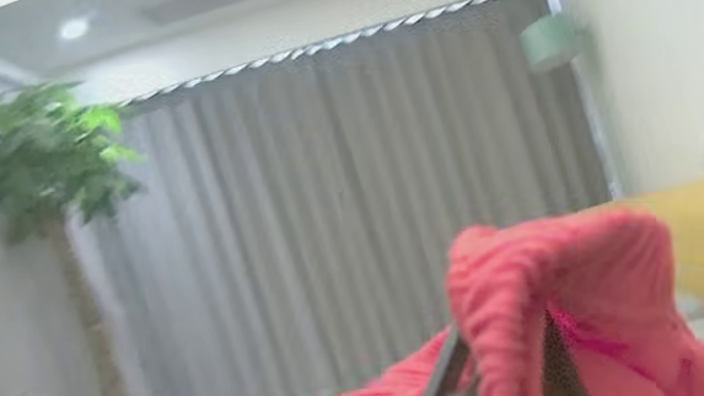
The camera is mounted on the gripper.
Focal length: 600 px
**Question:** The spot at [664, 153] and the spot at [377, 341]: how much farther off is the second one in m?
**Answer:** 1.0m

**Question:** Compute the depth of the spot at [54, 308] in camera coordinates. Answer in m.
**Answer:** 3.2m

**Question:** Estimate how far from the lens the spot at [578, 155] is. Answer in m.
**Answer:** 3.5m

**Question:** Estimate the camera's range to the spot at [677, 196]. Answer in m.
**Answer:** 1.8m

